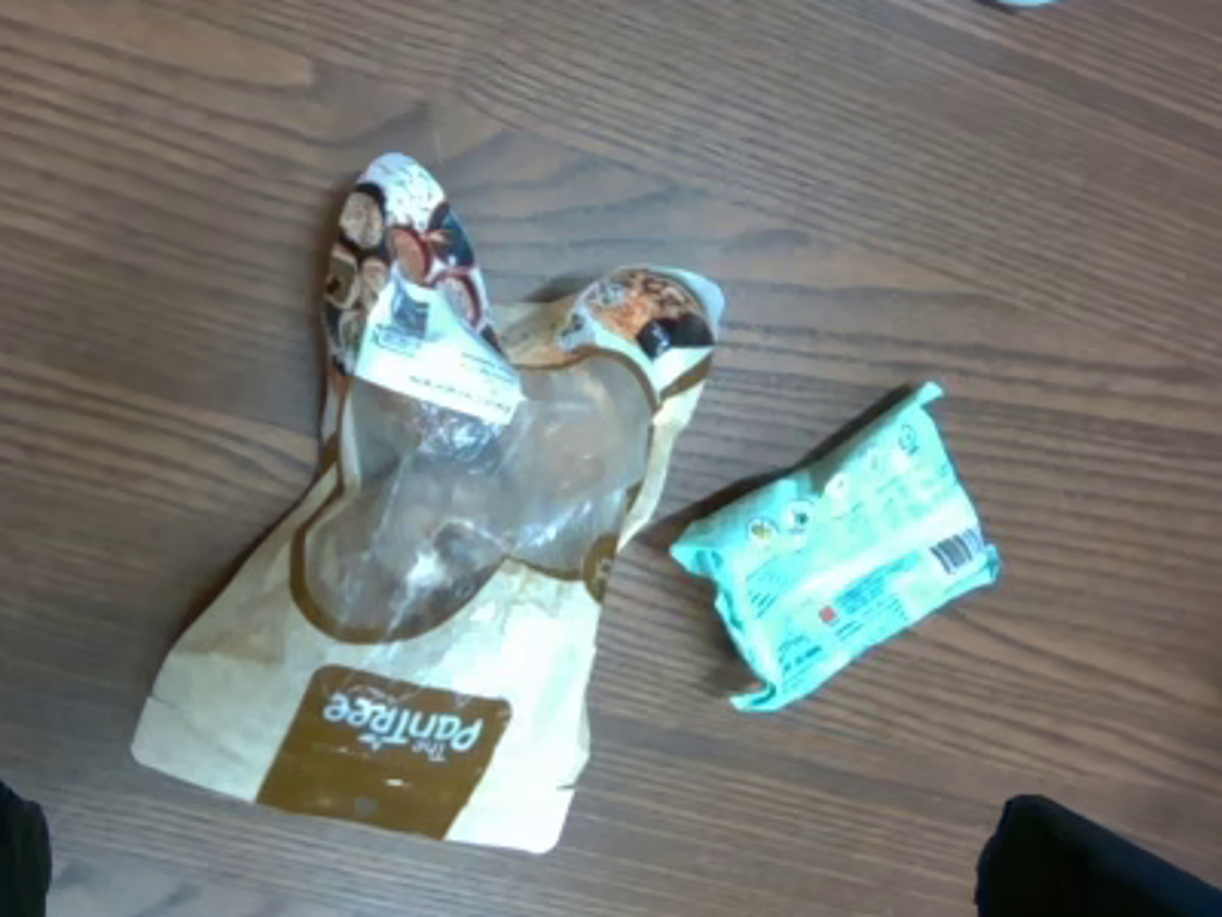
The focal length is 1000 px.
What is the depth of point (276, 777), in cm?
31.6
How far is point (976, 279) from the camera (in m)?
0.380
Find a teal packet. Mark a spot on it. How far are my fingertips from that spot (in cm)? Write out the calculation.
Where the fingertips would meet: pixel (495, 840), depth: about 9.5 cm
Teal packet: pixel (844, 548), depth: about 35.1 cm
Forward = object depth - fingertip depth = 35.1 - 9.5 = 25.6 cm
Right of the fingertips: about 12.1 cm
Down from the fingertips: about -1.3 cm
Distance = sqrt(forward^2 + right^2 + down^2) = sqrt(25.6^2 + 12.1^2 + (-1.3)^2) = 28.3 cm
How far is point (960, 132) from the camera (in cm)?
37.4
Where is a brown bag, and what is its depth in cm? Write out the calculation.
Pixel: (374, 673)
Opposite edges: (335, 814), (539, 303)
Span in the image = sqrt((539 - 335)^2 + (814 - 303)^2) = 550 px
True span: about 18.5 cm
Depth = focal length * true span / span in the image = 1000 * 18.5 / 550 = 33.6 cm
